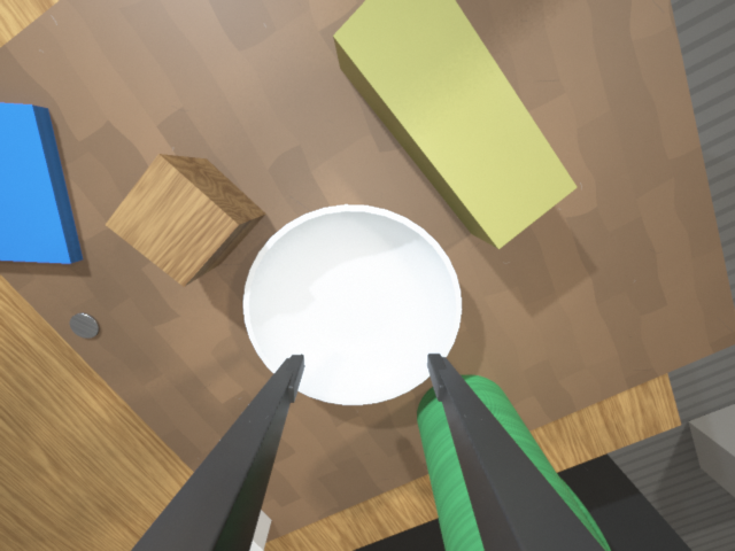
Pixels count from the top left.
(1) distance gripper fingertips→the bowl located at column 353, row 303, in centimetres? Roughly is fine.
Solution: around 7 centimeters
(2) If the hand keeps moving straight where it points, how far until the fingertips are level with the block located at column 453, row 113, in centimetres? Roughly is fine.
Solution: around 3 centimeters
(3) The coin is on the left or the right of the end effector?
Solution: left
